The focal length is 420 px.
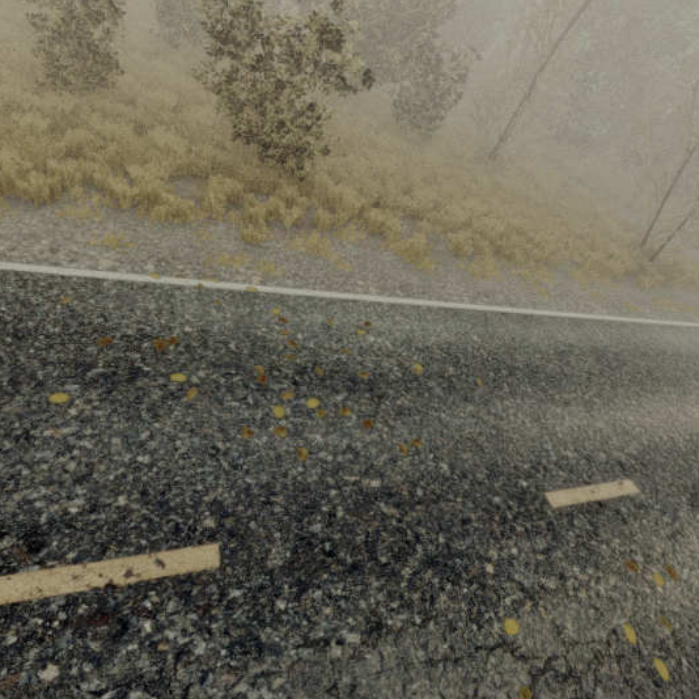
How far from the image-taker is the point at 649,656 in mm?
3730

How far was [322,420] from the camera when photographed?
14.7ft

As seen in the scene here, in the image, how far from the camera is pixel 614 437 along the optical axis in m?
5.85

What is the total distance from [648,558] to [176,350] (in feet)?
18.2

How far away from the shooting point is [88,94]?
8.31 meters

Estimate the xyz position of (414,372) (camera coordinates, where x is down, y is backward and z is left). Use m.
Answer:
(0.30, -5.53, -0.85)

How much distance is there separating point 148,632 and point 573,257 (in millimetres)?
12592

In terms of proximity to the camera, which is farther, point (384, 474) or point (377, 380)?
point (377, 380)

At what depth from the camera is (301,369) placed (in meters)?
4.95

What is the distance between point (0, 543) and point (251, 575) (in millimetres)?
1700

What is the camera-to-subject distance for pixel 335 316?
602 cm

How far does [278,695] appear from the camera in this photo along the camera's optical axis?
274 centimetres

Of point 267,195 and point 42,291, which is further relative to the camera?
point 267,195

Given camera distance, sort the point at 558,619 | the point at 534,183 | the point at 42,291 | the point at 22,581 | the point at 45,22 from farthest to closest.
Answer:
the point at 534,183 → the point at 45,22 → the point at 42,291 → the point at 558,619 → the point at 22,581

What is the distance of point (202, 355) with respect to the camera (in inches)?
183

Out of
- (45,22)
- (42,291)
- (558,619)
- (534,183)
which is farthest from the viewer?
(534,183)

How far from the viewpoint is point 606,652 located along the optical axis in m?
3.63

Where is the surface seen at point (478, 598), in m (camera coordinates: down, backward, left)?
(2.12, -3.60, -1.10)

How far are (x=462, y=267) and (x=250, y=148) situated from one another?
5.56 meters

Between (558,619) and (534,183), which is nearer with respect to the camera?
(558,619)

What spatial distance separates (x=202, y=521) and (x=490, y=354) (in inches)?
188

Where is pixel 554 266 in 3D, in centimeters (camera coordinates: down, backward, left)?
(-216, -1086, -531)

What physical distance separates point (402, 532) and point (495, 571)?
36.2 inches
